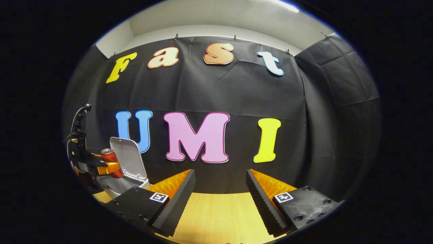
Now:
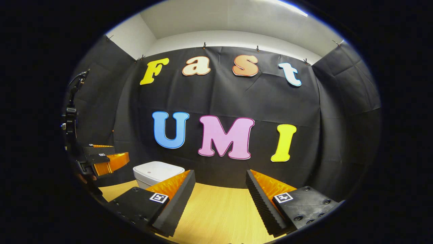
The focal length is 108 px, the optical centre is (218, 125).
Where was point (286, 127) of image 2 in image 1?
[268, 122]
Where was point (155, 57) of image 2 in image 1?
[125, 53]
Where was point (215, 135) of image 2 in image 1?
[183, 135]
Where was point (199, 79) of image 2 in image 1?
[164, 71]
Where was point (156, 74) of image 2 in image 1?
[122, 70]
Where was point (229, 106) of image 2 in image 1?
[198, 100]
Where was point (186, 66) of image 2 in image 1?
[152, 59]
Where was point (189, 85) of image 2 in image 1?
[154, 78]
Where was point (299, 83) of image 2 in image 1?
[281, 72]
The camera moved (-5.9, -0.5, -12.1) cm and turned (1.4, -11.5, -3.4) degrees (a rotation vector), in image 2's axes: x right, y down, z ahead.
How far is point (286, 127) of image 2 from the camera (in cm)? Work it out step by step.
In image 1: (268, 122)
Lens distortion: too large to triangulate
Depth ≈ 64.6 cm
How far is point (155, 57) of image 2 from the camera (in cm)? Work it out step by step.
In image 1: (125, 53)
Lens distortion: too large to triangulate
Depth ≈ 68.5 cm
